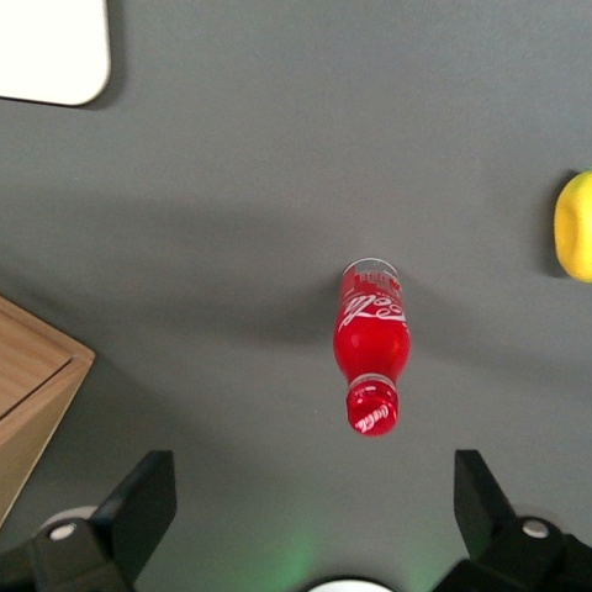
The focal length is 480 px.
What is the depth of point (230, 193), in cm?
39.3
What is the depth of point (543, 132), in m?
0.364
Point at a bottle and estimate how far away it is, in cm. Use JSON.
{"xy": [371, 343], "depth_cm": 29.1}
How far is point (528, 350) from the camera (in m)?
0.437
